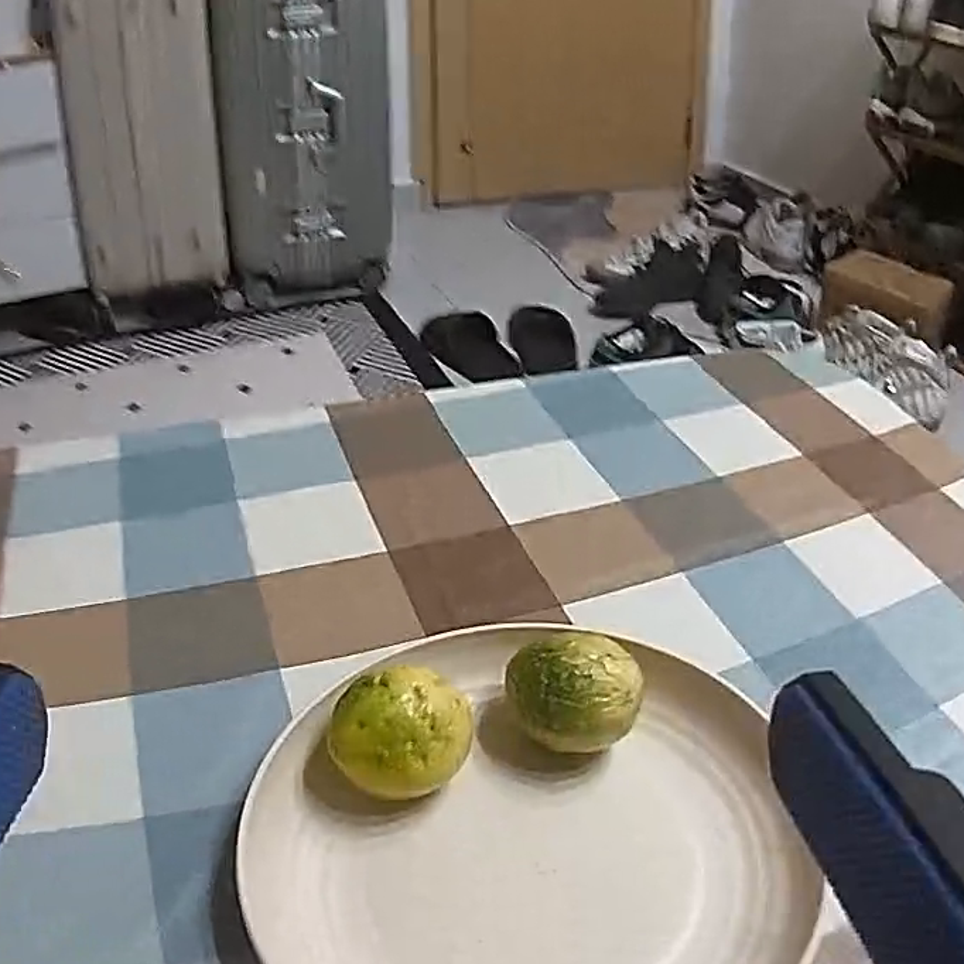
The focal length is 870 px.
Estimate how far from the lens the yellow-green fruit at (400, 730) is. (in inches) approximately 10.7 in
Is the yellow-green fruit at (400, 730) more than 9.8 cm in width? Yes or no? no
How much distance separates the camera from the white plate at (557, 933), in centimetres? approximately 24.6 cm
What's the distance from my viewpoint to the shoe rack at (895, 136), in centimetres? approximately 150.0 cm
